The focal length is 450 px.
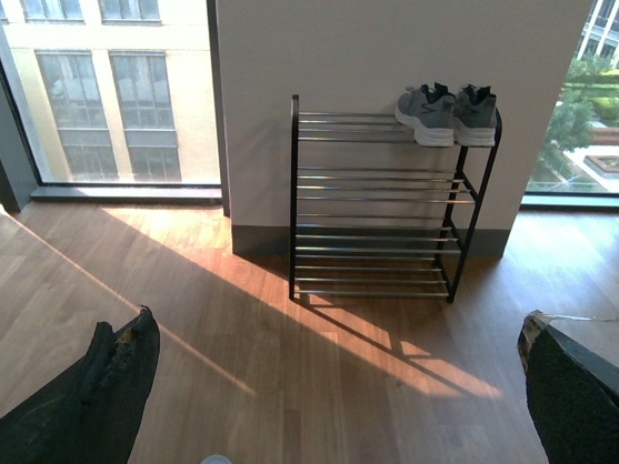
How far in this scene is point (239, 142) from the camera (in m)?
1.186

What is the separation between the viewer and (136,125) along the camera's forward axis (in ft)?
5.305

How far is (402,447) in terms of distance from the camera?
871 mm

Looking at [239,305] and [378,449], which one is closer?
[378,449]

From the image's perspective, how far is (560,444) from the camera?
0.286ft

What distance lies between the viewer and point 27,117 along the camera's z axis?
5.228 feet

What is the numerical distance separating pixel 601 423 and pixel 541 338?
0.76 inches

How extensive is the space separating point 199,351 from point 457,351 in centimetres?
61.8

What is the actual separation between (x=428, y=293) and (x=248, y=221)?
0.557 meters

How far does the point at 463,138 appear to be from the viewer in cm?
99.0

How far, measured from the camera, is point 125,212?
1631mm

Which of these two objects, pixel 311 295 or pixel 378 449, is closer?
pixel 378 449

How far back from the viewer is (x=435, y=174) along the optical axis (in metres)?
1.249

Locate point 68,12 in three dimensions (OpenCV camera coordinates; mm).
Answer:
(-782, -712, 1402)

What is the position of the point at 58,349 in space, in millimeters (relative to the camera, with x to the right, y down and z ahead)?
(-619, 289, 1064)

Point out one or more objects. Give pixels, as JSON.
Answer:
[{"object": "shoe rack", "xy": [376, 199]}, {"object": "white wall", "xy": [385, 28]}]

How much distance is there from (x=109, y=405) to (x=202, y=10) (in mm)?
1539

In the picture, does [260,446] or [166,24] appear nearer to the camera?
[260,446]
